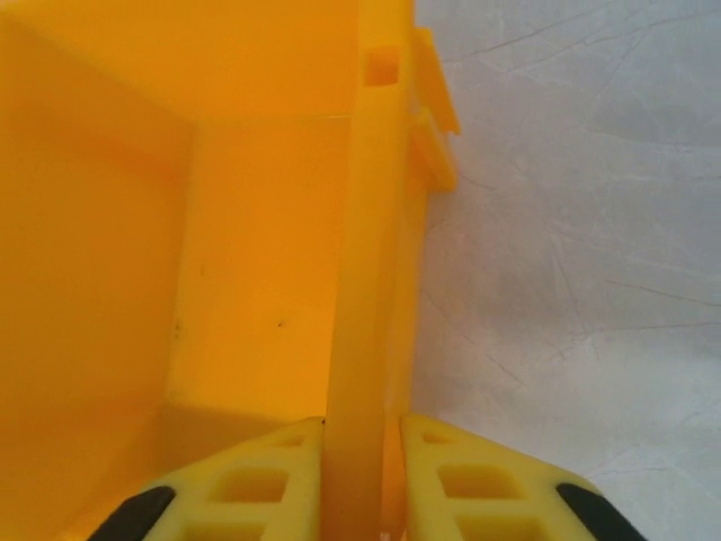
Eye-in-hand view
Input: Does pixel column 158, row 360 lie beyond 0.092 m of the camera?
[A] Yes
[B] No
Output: A
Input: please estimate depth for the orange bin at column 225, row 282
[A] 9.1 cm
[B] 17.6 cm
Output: B
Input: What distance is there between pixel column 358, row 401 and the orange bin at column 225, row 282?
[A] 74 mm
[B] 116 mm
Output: B
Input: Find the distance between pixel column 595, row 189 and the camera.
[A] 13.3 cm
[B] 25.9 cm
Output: A
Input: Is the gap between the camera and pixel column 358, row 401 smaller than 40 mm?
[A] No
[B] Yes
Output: A
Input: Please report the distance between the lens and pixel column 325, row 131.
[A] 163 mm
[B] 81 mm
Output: A
